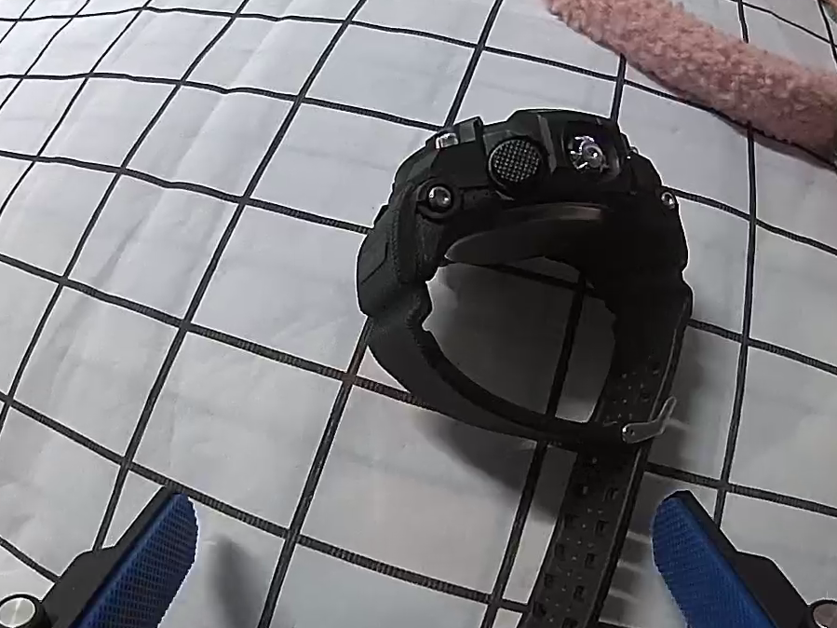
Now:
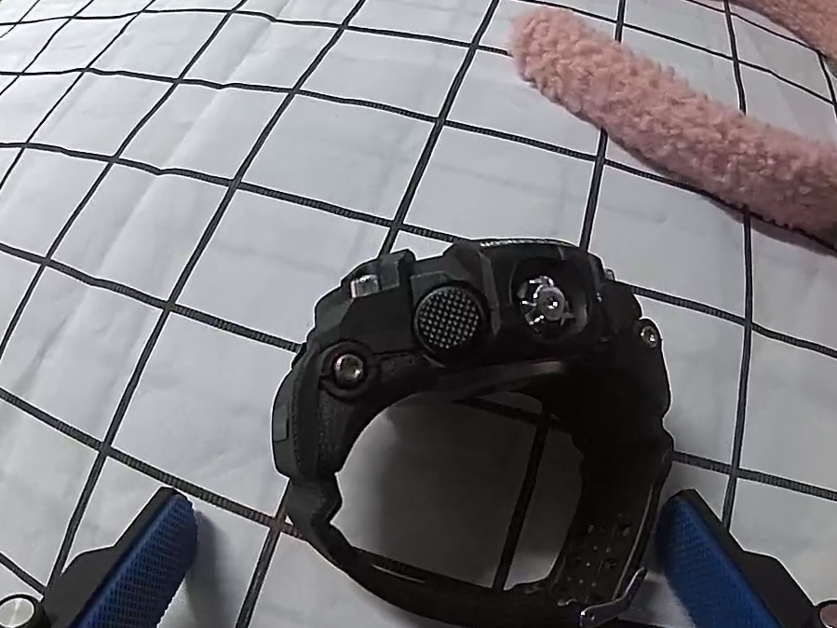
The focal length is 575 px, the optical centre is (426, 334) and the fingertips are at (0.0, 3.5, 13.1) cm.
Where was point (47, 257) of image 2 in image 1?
[121, 167]
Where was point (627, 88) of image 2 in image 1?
[643, 19]
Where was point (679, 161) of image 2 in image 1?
[689, 81]
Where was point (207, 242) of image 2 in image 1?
[277, 147]
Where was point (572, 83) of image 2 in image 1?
[594, 15]
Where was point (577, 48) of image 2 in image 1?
out of view
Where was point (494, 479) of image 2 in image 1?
[539, 338]
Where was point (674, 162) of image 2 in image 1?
[685, 82]
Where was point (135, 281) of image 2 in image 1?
[211, 181]
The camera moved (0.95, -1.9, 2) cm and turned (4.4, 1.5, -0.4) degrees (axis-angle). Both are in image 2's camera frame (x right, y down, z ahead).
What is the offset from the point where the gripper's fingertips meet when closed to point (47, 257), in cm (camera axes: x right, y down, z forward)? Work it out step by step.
Match in image 1: (121, 167)
Lens distortion: too large to triangulate
Depth by eye ≈ 13.9 cm
Right of the camera ≈ -11.0 cm
Down from the camera ≈ -2.2 cm
Offset = (right, down, depth) − fingertips = (-11.0, -2.2, 13.9) − (0.0, 3.5, 13.1) = (-11.0, -5.7, 0.8) cm
If I closed now, would that point be between the fingertips? no
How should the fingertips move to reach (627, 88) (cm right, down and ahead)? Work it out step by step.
Match in image 1: (643, 19)
Lens distortion: too large to triangulate
Depth by eye ≈ 13.8 cm
Right of the camera ≈ 5.4 cm
Down from the camera ≈ -6.6 cm
Offset = (right, down, depth) − fingertips = (5.4, -6.6, 13.8) − (0.0, 3.5, 13.1) = (5.4, -10.1, 0.7) cm
If I closed now, would that point be between the fingertips? no
